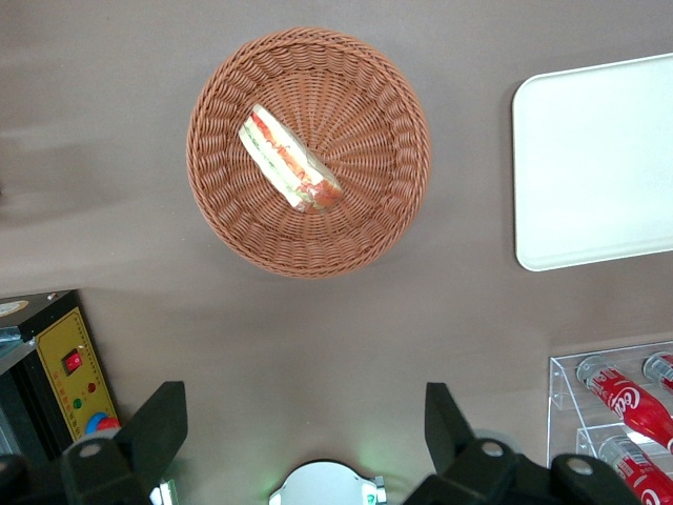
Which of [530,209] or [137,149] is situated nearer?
[137,149]

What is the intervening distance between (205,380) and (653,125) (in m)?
0.735

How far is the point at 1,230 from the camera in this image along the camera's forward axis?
0.555 meters

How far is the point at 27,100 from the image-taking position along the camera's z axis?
0.507m

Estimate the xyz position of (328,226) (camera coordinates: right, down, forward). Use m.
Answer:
(-0.015, -0.043, 0.558)

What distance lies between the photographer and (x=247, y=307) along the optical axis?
0.603m

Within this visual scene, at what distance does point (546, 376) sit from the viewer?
657 millimetres

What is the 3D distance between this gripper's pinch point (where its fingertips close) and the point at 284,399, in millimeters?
526

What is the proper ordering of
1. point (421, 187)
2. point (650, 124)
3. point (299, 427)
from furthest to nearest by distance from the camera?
point (299, 427) > point (650, 124) > point (421, 187)

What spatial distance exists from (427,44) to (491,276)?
1.076ft

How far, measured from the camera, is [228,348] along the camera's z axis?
62.3 cm

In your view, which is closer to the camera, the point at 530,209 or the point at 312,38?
the point at 312,38

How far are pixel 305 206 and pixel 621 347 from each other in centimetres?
56.6

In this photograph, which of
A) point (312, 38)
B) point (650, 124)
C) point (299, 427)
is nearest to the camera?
point (312, 38)

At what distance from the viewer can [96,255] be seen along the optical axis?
57.0 centimetres

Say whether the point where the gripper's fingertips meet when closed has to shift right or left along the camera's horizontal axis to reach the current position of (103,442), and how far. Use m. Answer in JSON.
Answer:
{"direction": "left", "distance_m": 0.051}

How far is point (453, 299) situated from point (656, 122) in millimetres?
355

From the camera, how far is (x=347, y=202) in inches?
21.58

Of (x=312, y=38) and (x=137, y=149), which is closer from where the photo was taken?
(x=312, y=38)

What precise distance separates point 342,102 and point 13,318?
0.482 meters

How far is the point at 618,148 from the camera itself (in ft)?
1.800

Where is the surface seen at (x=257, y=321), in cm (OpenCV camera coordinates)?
(-12.3, 9.5, 61.1)

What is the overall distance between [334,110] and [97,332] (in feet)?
1.554

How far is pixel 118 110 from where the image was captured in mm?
514

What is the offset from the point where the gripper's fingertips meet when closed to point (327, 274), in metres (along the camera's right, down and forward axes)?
(-0.003, -0.032, 0.369)

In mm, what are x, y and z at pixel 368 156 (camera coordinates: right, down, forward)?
(38, -132, 529)

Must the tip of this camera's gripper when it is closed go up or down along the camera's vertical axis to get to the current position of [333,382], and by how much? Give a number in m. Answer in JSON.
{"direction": "down", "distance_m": 0.145}
